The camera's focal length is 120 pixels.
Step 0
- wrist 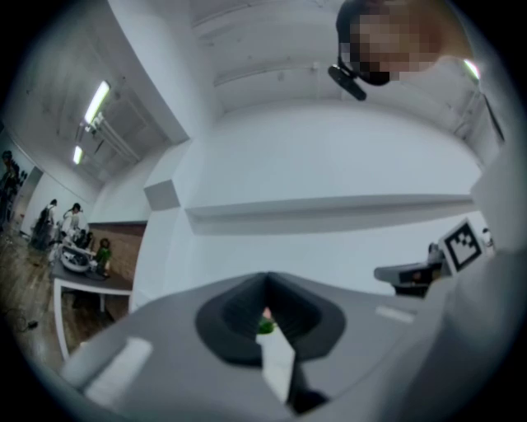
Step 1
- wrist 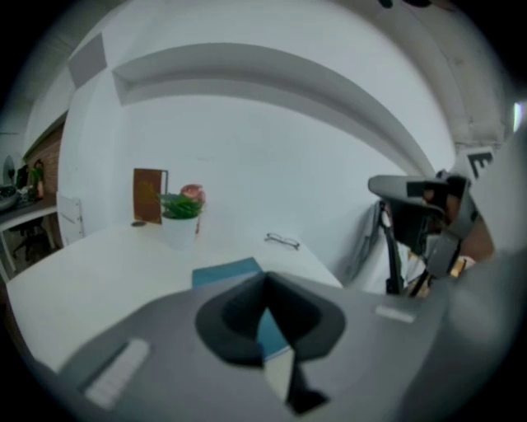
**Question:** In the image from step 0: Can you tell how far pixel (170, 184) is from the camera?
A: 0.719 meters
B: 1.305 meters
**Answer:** A

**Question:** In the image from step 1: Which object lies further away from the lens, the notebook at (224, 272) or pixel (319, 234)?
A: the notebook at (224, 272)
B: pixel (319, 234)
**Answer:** B

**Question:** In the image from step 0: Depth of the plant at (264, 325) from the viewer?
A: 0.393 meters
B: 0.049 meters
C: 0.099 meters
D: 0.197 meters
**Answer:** A

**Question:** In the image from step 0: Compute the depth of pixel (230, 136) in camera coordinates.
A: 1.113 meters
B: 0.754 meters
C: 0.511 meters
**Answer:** A

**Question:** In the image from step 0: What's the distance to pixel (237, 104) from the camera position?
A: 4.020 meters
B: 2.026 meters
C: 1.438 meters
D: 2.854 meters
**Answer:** C

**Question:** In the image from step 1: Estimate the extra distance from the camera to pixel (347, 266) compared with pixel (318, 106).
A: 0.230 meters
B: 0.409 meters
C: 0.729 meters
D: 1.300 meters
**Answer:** A

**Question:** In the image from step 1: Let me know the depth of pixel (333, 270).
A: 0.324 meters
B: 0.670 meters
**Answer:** B

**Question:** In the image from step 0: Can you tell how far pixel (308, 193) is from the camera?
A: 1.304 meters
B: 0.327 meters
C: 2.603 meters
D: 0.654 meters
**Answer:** D

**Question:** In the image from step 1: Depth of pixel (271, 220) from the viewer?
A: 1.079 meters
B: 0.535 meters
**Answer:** B

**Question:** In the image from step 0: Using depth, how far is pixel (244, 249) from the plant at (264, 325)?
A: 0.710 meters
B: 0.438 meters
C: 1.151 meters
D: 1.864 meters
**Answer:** B

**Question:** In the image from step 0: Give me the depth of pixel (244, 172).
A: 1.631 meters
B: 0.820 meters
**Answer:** B

